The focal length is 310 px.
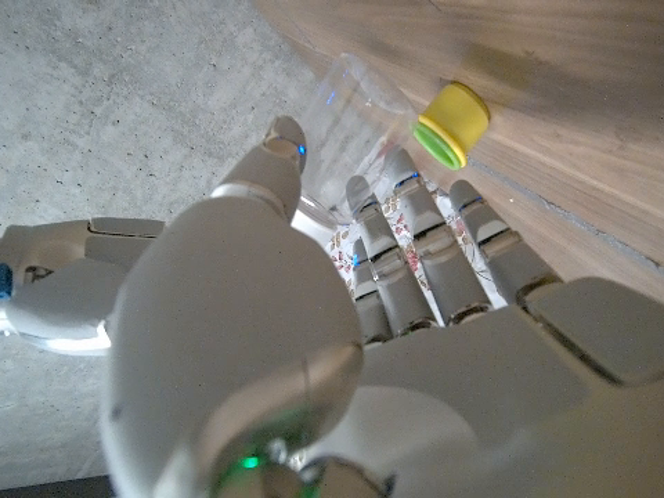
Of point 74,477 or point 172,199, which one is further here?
point 74,477

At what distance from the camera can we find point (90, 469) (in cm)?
120.1

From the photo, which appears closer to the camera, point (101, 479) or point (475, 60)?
point (475, 60)

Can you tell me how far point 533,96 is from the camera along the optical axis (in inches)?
6.52

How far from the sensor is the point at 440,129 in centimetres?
21.5

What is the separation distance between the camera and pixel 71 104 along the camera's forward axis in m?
0.620

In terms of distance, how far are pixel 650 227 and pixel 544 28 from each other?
13.7cm

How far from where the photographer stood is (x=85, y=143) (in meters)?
0.659

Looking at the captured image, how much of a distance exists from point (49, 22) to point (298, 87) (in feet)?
1.448

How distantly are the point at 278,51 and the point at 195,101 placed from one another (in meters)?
0.209

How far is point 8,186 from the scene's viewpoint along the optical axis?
25.57 inches

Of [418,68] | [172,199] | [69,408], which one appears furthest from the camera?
[69,408]

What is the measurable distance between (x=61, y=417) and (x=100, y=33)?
40.68 inches

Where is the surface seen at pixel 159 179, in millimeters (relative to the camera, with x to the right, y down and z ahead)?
(-398, -149, 753)

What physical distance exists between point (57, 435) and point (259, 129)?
1115mm

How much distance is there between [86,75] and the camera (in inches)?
23.86

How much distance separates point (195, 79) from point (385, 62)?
1.720ft

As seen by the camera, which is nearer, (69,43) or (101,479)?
(69,43)

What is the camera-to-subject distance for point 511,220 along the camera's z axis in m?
0.415

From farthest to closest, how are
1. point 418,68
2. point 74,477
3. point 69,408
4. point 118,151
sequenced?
point 74,477, point 69,408, point 118,151, point 418,68

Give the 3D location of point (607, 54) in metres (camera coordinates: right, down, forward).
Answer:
(0.105, -0.068, 0.112)

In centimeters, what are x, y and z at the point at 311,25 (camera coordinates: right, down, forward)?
(-2.4, -26.5, 40.8)

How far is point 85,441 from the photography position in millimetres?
1114
